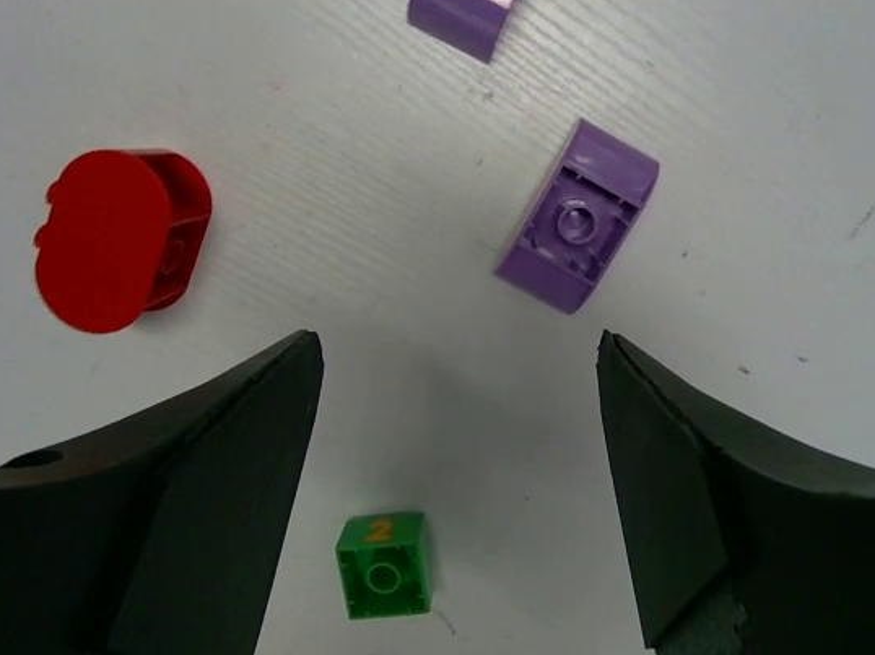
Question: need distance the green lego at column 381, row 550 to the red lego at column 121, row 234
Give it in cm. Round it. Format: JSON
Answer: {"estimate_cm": 15}

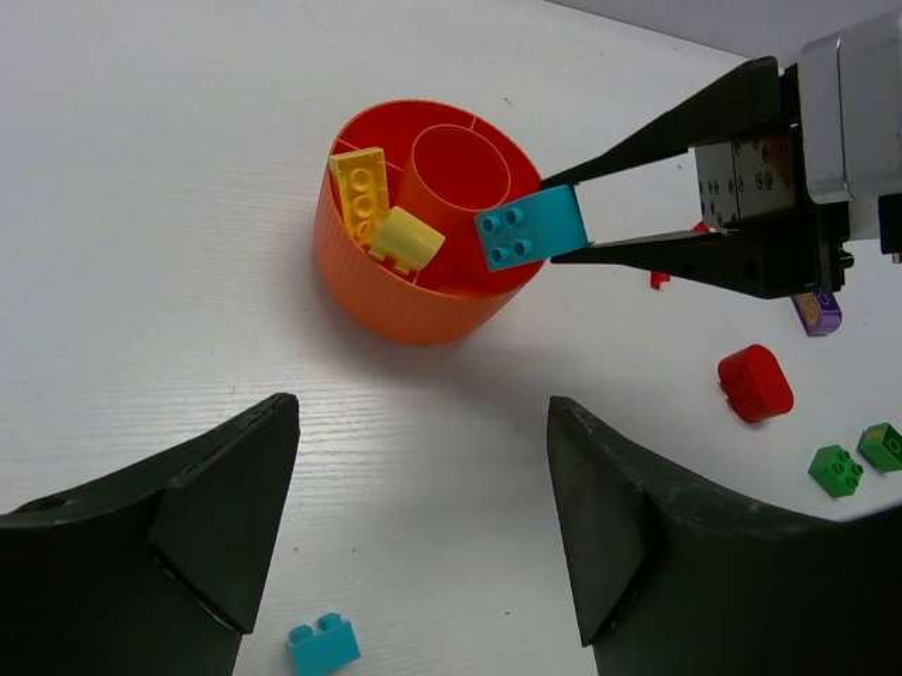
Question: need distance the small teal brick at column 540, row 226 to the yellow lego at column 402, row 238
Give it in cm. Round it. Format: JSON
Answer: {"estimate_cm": 7}

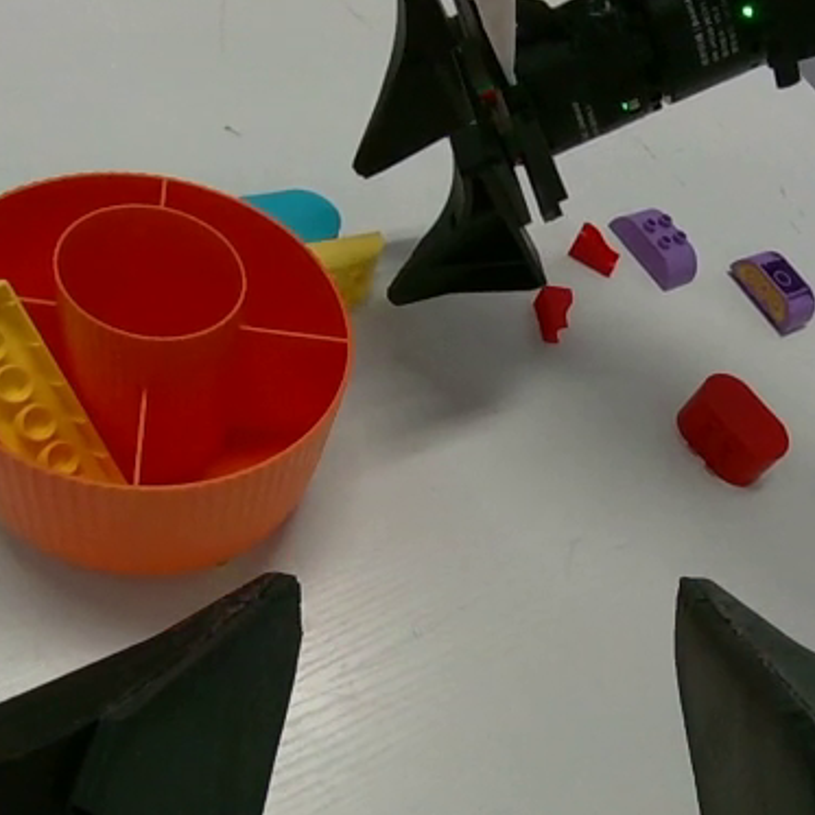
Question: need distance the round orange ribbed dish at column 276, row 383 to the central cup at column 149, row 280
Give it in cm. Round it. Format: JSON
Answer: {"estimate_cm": 6}

